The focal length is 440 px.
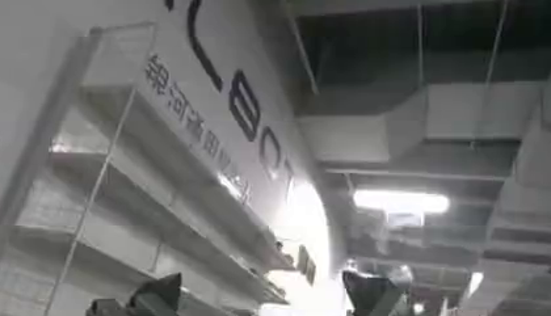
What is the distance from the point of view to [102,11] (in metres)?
2.046

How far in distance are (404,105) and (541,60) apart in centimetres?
132.7

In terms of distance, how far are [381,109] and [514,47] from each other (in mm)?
1427

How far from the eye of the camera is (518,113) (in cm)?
488.1

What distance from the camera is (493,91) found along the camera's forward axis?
466.8 cm

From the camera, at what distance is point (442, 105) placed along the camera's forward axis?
5.055 m

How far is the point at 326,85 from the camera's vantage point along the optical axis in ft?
16.780

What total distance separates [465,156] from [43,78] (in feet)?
17.384

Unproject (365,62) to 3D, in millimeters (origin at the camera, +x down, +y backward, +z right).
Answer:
(-1093, -5135, 1021)

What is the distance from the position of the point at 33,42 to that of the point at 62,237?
81.0 cm

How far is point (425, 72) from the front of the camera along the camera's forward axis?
4.860 metres

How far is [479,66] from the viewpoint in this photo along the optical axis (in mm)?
4687

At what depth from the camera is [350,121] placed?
4.918 meters

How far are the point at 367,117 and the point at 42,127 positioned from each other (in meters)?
3.668

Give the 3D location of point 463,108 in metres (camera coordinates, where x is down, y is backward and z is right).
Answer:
(-0.547, -4.995, 2.081)

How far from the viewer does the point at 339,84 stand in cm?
508.0

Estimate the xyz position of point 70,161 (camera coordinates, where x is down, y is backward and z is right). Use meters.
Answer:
(0.014, -1.624, -0.792)
